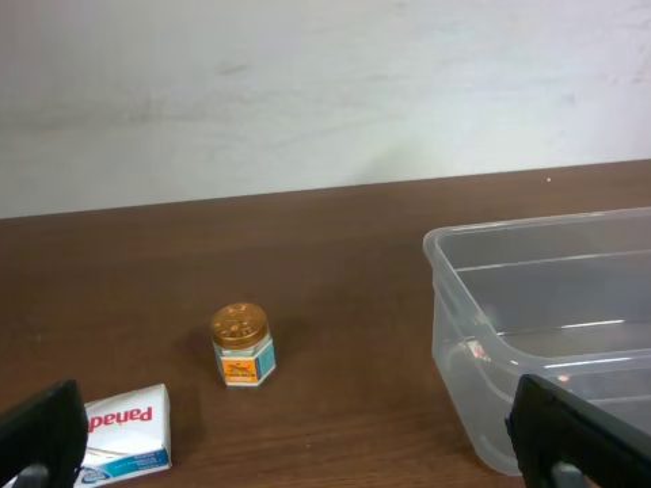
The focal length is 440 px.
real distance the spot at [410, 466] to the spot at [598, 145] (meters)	0.584
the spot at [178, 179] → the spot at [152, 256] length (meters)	0.155
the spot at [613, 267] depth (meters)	0.323
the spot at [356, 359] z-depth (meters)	0.335
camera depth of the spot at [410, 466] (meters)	0.258
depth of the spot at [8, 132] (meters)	0.541
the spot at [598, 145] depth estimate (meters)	0.647
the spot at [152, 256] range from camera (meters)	0.481
